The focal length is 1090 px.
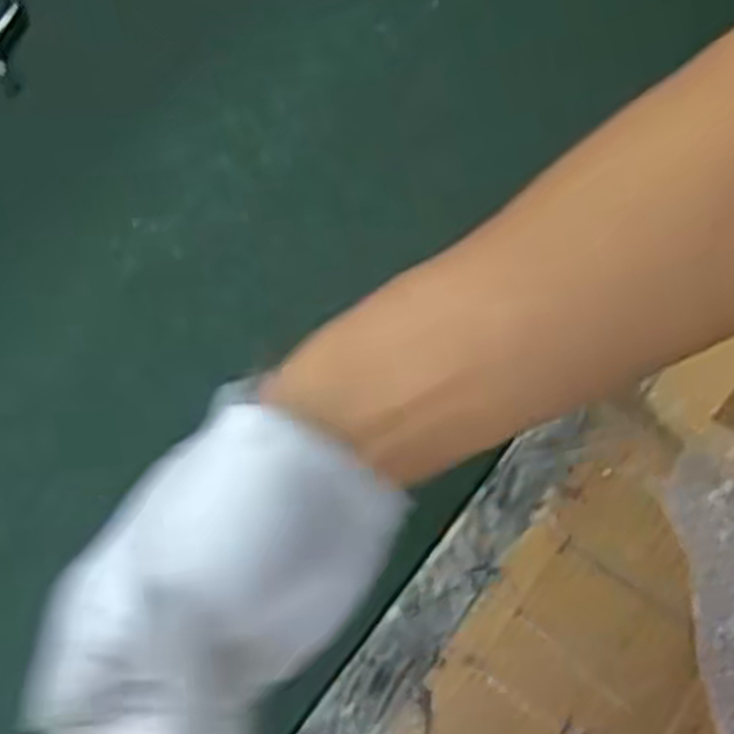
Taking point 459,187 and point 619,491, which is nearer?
point 619,491

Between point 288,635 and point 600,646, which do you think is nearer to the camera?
point 288,635

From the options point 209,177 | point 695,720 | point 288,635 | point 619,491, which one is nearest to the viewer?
point 288,635

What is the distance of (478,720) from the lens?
1.491 feet

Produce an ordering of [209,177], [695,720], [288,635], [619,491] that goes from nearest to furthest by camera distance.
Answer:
[288,635], [695,720], [619,491], [209,177]

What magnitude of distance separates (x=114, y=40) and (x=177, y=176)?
0.103m

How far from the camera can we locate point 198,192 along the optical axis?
576 mm

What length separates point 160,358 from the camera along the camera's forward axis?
542mm

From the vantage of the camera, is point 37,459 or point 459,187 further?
point 459,187

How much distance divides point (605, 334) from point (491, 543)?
0.634 feet

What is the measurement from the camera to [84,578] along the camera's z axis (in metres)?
0.301

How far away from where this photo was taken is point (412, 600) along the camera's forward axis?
484 millimetres

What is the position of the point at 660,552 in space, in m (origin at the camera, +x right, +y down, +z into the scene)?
(0.132, 0.084, 0.480)

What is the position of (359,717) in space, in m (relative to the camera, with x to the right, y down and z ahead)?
(-0.003, 0.151, 0.459)

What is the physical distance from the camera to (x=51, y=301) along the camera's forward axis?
55.9 cm

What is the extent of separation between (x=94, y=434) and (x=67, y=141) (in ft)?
0.560

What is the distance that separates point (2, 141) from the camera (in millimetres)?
596

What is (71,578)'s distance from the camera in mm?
303

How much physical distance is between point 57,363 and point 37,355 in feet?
0.038

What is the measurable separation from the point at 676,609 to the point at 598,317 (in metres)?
0.204

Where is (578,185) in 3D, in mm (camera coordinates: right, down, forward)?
(63, -53, 325)

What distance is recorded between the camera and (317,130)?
595mm

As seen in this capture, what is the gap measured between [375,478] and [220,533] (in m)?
0.052
